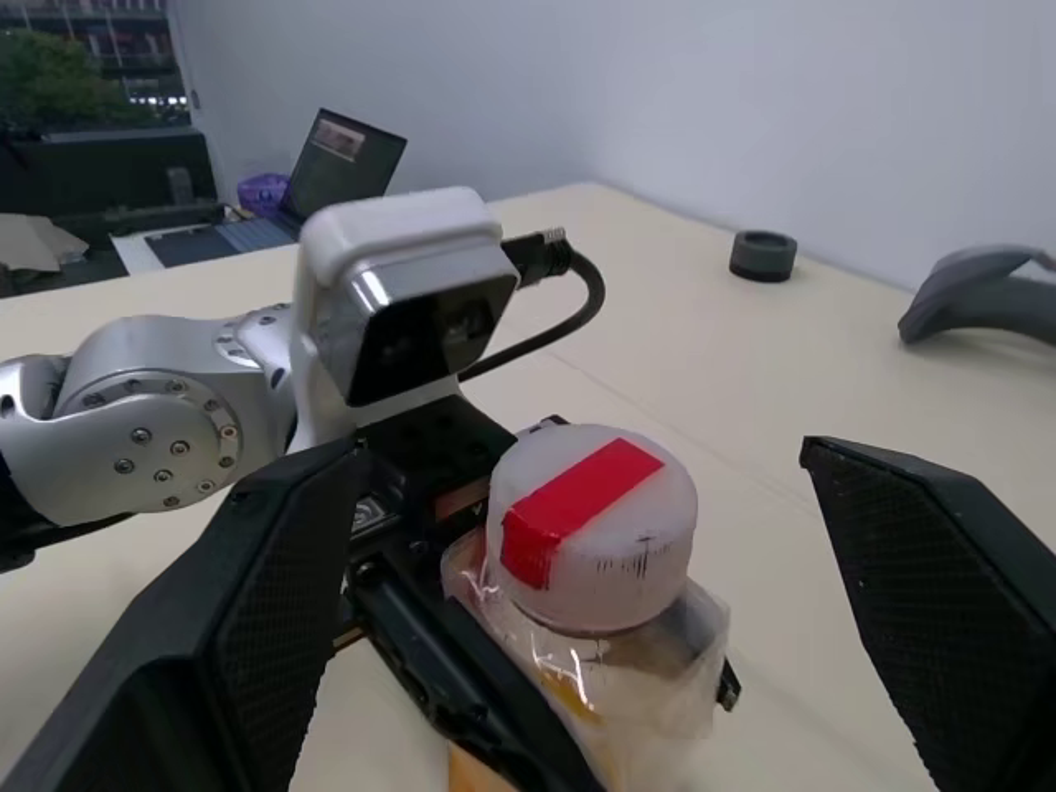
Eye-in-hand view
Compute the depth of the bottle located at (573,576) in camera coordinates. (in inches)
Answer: Roughly 4.3 inches.
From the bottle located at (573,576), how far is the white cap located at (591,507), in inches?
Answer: Roughly 0.5 inches.
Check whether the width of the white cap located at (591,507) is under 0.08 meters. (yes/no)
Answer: Yes.
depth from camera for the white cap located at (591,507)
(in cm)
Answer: Roughly 11.1 centimeters.
